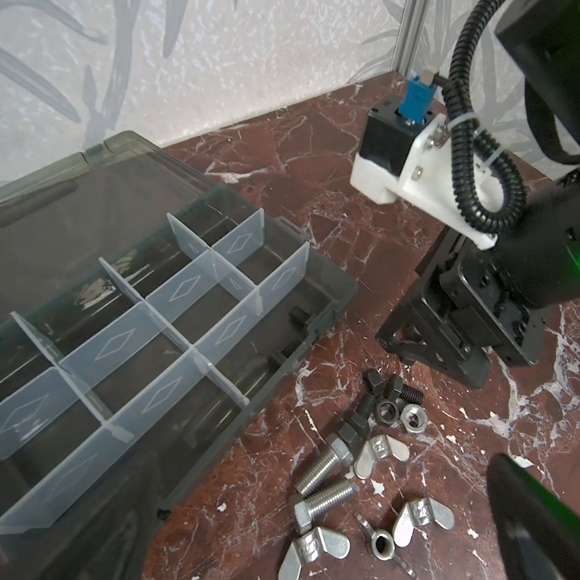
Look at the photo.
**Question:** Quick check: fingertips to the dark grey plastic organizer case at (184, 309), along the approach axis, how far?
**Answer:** Approximately 22.8 cm

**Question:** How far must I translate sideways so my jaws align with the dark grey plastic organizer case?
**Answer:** Left by 14.1 cm

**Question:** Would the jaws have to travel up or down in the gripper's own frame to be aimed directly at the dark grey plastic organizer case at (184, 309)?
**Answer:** Down

